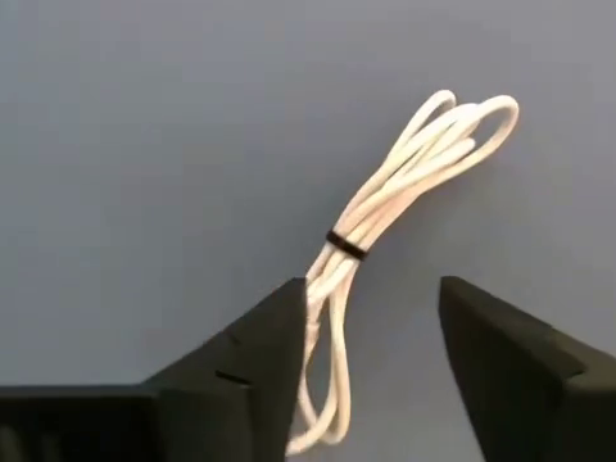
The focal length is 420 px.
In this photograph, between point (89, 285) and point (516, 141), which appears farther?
point (89, 285)

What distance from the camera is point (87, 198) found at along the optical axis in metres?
0.161

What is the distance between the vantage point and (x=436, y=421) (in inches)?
5.67

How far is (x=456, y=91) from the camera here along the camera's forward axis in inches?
5.47

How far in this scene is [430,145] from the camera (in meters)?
0.114

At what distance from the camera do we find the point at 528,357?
6.4 centimetres

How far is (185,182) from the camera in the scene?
15.5 centimetres

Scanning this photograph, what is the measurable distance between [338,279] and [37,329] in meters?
0.124

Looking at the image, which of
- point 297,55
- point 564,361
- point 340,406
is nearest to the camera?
point 564,361

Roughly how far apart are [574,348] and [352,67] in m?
0.114

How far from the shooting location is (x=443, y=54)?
0.139 meters

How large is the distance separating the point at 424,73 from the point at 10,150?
156 millimetres

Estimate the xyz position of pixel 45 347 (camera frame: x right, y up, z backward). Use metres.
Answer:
(-0.099, -0.044, -0.166)

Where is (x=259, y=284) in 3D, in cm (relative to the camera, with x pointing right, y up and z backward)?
(-1.7, -1.9, -15.2)

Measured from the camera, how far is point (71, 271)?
0.536 ft

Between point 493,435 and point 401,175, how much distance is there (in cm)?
6.7

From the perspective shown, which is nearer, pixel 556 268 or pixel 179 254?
pixel 556 268

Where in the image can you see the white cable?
(377, 211)
